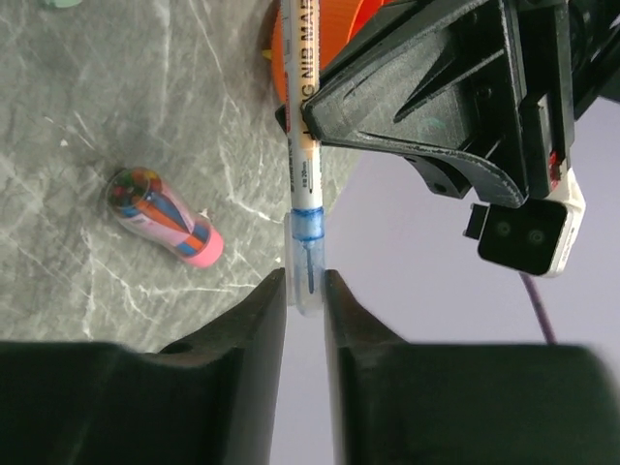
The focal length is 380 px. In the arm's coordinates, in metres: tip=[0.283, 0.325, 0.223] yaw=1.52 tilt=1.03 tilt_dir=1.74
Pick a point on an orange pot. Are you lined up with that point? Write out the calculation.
Orange pot: at (343, 18)
Going straight down, the gripper lands at: (24, 146)
Offset right in the image ≈ 0.239 m
Offset up in the image ≈ 0.043 m
Image right, in the arm's axes = (cos(yaw), sin(yaw)) = (cos(1.52), sin(1.52)) = (0.051, 0.999)
Image up, in the arm's axes = (-sin(yaw), cos(yaw)) = (-0.999, 0.051)
Move = offset right * image right + offset up * image up = 0.239 * (0.051, 0.999) + 0.043 * (-0.999, 0.051) = (-0.031, 0.241) m
Goal = tip + move = (0.283, 0.325) + (-0.031, 0.241) = (0.252, 0.566) m
Length of the move = sqrt((-0.031)^2 + 0.241^2) = 0.243 m
Lined up (within 0.02 m)? 0.243 >= 0.02, so no
